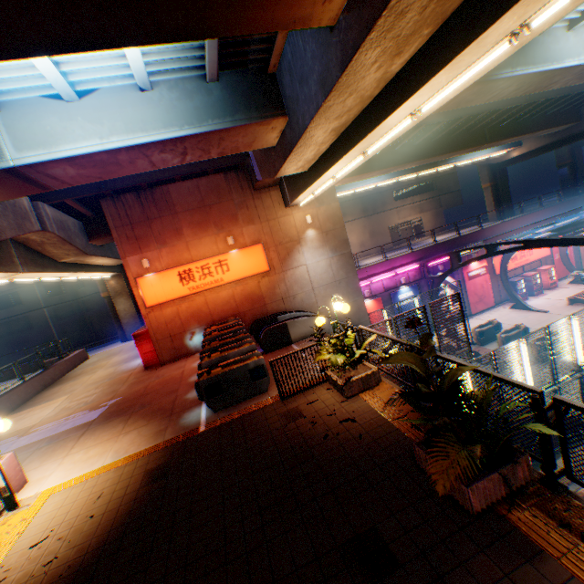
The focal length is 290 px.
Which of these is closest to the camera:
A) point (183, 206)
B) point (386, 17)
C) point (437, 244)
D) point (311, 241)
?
point (386, 17)

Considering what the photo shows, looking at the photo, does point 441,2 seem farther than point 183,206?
No

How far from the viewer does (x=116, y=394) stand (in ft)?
41.9

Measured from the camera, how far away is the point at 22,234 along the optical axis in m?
10.9

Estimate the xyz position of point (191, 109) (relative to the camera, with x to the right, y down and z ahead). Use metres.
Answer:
(-2.77, -4.99, 8.01)

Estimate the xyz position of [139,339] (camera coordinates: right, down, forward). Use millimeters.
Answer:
(-7962, 2496, 15211)

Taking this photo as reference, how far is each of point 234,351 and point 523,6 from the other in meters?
10.2

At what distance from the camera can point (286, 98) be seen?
8.32m

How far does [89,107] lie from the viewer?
7395mm

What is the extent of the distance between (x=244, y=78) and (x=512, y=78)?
10176mm

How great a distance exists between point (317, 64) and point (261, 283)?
1134 cm

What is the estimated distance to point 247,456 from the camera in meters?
6.13

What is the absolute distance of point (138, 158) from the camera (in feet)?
27.9

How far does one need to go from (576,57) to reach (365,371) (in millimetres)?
15221

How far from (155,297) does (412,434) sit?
44.3 feet

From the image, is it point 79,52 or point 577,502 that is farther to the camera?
point 79,52

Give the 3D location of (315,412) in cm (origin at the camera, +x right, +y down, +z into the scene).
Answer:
(56, 290, 700)

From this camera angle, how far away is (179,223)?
15.2 metres

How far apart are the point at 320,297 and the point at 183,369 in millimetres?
8469

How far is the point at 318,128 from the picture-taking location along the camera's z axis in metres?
7.96

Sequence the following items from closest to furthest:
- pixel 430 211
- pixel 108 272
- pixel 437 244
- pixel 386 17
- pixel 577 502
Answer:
pixel 577 502, pixel 386 17, pixel 108 272, pixel 437 244, pixel 430 211

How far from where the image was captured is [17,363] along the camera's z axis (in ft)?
55.2

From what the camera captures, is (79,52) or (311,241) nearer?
(79,52)
